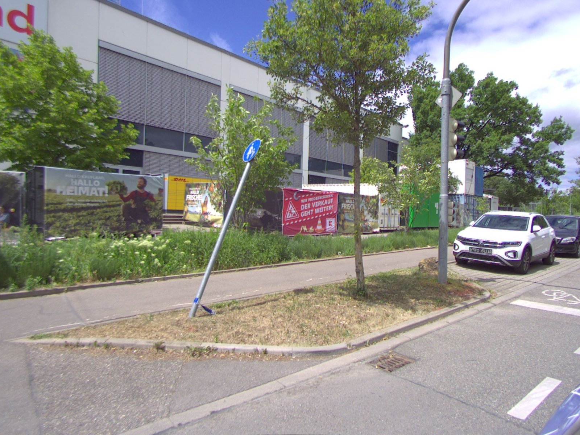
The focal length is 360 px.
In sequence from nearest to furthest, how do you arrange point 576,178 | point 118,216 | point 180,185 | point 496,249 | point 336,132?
point 336,132
point 496,249
point 118,216
point 180,185
point 576,178

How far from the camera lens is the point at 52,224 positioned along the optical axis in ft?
33.3

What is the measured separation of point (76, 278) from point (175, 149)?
53.0ft

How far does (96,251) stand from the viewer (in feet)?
21.9

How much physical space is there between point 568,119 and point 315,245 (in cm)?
4018

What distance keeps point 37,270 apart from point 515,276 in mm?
9866

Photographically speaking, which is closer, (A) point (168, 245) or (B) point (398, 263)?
(A) point (168, 245)

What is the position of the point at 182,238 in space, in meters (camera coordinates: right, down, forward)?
(-2.45, 0.46, 8.23)

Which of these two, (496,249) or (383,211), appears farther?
(383,211)

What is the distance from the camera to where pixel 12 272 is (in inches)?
221

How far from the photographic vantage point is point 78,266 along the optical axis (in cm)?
633

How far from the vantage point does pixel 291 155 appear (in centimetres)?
2799

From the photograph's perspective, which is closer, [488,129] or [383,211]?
[383,211]

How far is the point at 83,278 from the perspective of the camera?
20.4 ft

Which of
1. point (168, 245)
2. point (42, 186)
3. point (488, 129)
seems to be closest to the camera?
point (168, 245)

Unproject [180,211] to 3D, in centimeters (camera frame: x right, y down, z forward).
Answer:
(-617, -35, 2032)

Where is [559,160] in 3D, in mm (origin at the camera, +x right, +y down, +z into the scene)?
(28109, -5693, 37180)

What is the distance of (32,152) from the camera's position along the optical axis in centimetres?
1266

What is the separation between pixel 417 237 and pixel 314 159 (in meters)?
17.5

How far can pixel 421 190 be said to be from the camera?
14071mm

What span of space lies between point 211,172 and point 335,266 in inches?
160

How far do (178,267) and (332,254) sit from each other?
4.66 meters

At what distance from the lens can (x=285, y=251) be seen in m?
9.29
